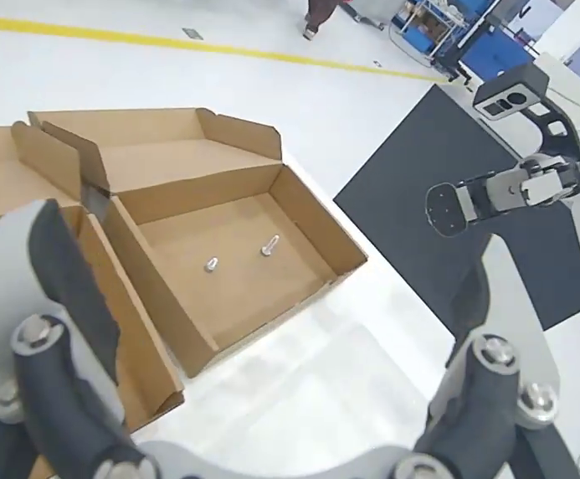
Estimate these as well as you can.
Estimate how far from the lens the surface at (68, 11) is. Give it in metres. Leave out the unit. 1.98
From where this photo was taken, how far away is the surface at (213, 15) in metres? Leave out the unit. 3.04
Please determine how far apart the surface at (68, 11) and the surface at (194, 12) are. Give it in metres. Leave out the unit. 1.11
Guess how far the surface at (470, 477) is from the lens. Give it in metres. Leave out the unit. 0.07
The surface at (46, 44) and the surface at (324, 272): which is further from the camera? surface at (46, 44)
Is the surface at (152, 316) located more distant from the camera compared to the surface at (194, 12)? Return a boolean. false
